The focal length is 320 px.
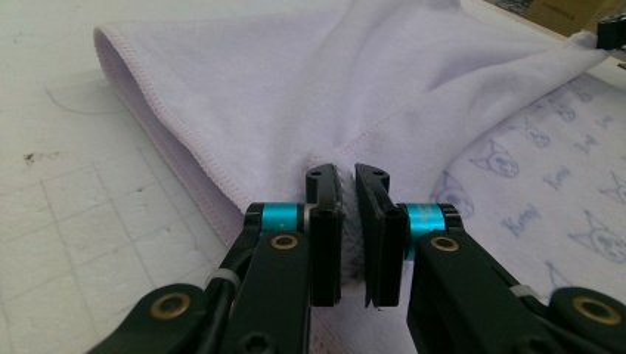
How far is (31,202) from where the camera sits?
12.8 centimetres

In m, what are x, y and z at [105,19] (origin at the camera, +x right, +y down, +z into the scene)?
(-0.154, -0.116, 0.235)

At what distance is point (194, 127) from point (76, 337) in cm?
8.4

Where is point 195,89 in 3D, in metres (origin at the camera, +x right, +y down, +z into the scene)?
(-0.063, -0.047, 0.170)

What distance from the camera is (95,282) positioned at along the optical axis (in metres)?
0.111

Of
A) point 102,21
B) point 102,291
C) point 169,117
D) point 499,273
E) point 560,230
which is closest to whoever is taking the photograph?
point 499,273

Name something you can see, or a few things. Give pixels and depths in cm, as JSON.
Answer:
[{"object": "cloth", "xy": [296, 89], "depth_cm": 19.3}]

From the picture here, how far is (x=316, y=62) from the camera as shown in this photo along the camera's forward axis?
0.213 meters

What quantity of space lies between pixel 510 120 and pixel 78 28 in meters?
0.307

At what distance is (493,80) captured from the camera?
0.217m

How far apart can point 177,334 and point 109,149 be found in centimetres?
13.4

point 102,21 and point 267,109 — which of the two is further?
point 102,21

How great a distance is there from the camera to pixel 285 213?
0.083 metres

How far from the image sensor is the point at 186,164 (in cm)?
14.1

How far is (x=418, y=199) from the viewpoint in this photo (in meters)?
0.144

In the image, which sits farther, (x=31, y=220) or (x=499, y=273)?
(x=31, y=220)

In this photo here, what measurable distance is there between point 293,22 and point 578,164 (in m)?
0.219

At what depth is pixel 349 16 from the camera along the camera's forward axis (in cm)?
27.1
